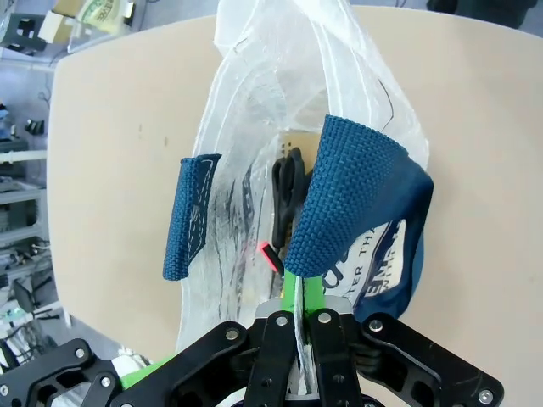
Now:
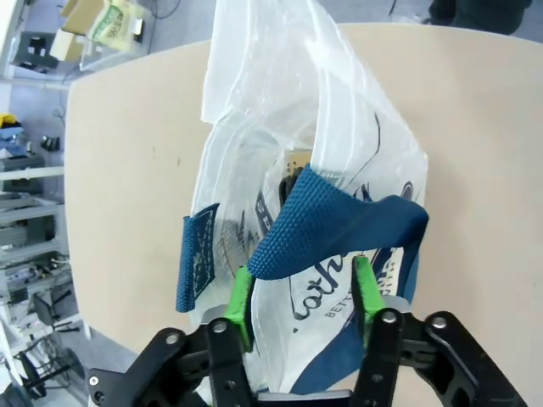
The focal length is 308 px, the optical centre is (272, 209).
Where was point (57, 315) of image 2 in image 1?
[37, 302]
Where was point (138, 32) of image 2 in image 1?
[129, 15]
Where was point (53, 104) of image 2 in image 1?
[39, 87]
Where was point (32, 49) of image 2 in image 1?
[21, 31]
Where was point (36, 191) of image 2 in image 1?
[19, 175]
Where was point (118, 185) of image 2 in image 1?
[101, 165]
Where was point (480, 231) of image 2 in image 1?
[477, 222]
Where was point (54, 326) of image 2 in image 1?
[34, 313]
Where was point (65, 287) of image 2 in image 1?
[46, 273]
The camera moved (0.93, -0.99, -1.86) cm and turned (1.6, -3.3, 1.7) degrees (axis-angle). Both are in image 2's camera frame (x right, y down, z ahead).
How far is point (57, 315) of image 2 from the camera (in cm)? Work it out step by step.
Same point in image 1: (37, 302)
Lens distortion: too large to triangulate
Depth by eye ≈ 231.9 cm
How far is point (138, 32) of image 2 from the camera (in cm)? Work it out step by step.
Same point in image 1: (129, 15)
Lens distortion: too large to triangulate
Depth by eye ≈ 146.6 cm
